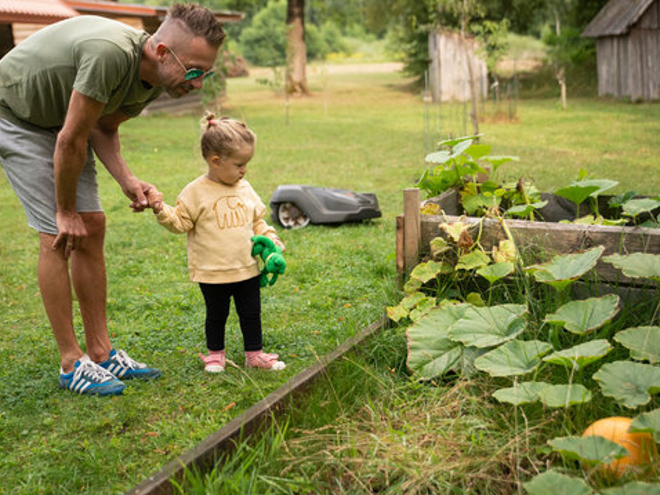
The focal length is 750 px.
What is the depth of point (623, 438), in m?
2.109
